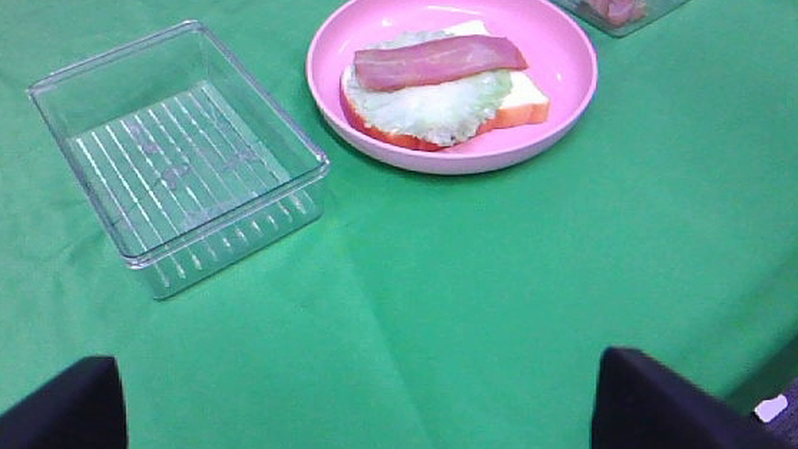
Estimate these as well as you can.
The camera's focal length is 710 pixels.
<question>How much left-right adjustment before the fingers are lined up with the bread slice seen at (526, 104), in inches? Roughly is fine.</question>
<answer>right 5in</answer>
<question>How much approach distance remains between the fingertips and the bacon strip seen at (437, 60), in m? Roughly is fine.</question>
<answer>approx. 0.42m</answer>
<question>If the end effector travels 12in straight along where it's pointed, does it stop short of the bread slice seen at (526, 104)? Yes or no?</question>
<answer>yes</answer>
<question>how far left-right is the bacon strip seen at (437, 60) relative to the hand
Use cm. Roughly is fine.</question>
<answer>right 7cm</answer>
